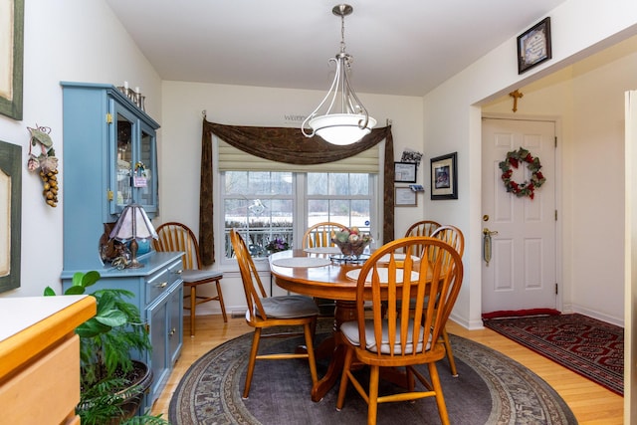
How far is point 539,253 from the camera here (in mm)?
3604

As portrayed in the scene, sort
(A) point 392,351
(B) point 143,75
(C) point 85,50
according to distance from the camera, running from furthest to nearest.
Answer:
1. (B) point 143,75
2. (C) point 85,50
3. (A) point 392,351

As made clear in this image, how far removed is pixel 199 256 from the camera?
11.4ft

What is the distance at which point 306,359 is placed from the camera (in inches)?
98.6

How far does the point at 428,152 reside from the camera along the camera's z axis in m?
3.93

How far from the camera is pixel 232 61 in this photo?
3.04m

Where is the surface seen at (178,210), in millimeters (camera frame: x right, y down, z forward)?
(-1426, -20, 3533)

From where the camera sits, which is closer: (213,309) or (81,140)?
(81,140)

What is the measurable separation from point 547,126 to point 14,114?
168 inches

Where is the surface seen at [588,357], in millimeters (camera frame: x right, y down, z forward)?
(1963, 1055, 2516)

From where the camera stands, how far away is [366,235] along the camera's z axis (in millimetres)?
2305

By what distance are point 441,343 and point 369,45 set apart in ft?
7.34

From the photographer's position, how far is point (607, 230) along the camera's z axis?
3.27 meters

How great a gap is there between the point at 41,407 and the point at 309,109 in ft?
11.7

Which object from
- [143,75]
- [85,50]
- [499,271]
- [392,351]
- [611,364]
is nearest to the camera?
[392,351]

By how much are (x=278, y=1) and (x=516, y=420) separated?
274 centimetres

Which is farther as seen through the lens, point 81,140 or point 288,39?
point 288,39

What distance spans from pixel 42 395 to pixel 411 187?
12.4 ft

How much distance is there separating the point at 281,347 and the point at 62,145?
1952 millimetres

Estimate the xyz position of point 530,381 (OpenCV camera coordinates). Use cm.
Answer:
(133, 106, 217)

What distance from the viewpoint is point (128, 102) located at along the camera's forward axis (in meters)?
1.97

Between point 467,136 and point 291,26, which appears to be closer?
point 291,26

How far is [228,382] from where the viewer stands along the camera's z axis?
2.16 meters
